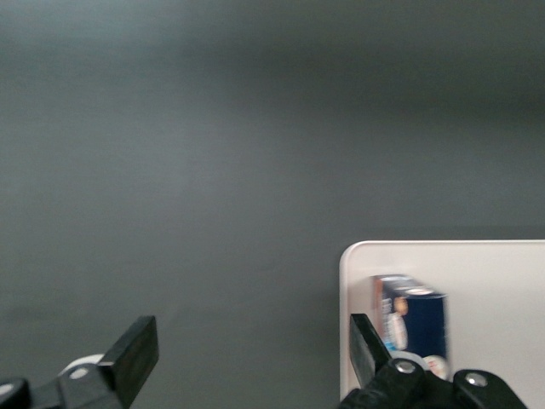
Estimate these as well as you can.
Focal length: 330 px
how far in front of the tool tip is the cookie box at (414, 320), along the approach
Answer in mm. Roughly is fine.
165
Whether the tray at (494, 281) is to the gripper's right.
yes
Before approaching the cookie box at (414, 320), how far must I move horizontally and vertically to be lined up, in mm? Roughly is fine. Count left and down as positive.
(-158, 93)
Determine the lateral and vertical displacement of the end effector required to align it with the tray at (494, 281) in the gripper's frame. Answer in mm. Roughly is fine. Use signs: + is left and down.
(-321, 97)
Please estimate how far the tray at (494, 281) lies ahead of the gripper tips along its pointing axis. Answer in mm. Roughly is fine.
281
